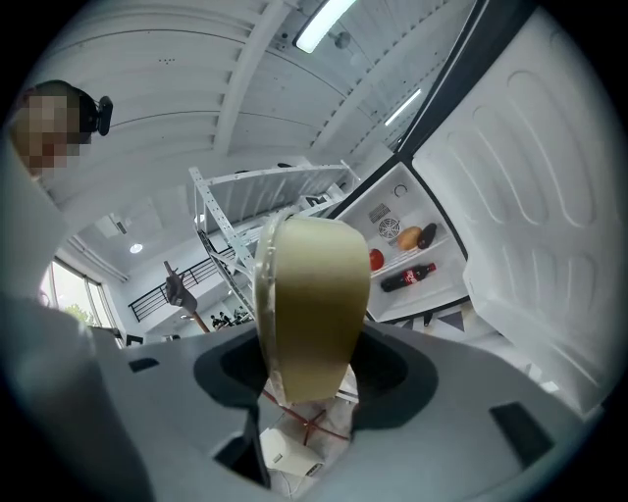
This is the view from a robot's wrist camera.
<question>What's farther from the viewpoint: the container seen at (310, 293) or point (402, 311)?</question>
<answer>Point (402, 311).</answer>
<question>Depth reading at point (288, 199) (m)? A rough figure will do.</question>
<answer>Approximately 1.7 m.</answer>
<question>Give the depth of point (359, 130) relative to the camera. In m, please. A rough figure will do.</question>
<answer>Approximately 3.0 m.</answer>
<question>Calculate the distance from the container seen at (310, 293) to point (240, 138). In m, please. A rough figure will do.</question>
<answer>Approximately 2.3 m.</answer>
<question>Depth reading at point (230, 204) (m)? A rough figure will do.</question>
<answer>Approximately 1.0 m.</answer>
